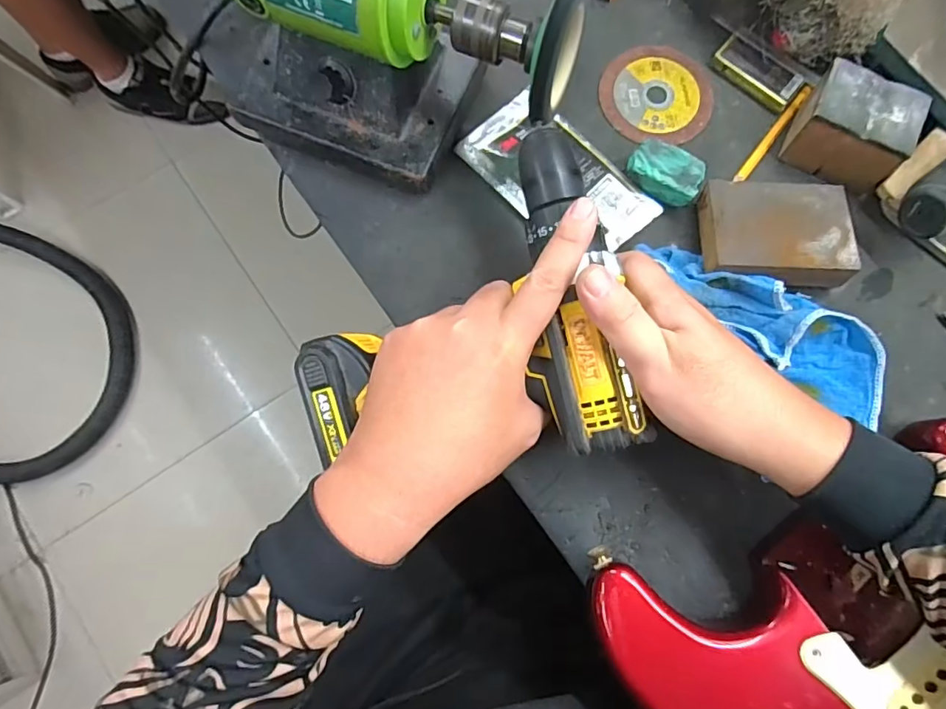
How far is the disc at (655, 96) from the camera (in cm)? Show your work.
Edge pixels: (598, 97), (713, 97)
True span across the view ≈ 9.2 cm
Apparent span = 713 − 598 = 115 px
Focal length ≈ 520 px
Depth = focal length × true span / apparent span = 520 × 9.2 / 115 = 41.6 cm
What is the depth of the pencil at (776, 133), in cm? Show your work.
Edge pixels: (809, 85), (737, 182)
True span across the view ≈ 9.5 cm
Apparent span = √((809 − 737)² + (182 − 85)²) = 121 px
Depth = focal length × true span / apparent span = 520 × 9.5 / 121 = 40.8 cm
